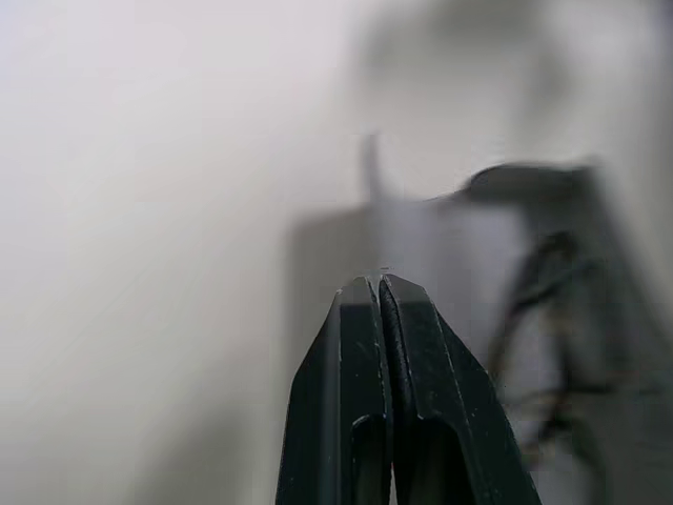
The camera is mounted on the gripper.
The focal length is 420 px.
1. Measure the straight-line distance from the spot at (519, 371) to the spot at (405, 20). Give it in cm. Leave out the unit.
20.9
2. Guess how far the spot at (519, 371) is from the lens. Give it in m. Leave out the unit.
0.152
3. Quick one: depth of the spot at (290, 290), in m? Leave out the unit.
0.168
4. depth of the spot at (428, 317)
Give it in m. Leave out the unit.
0.072
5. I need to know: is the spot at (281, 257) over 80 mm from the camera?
Yep
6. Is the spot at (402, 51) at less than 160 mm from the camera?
Nope
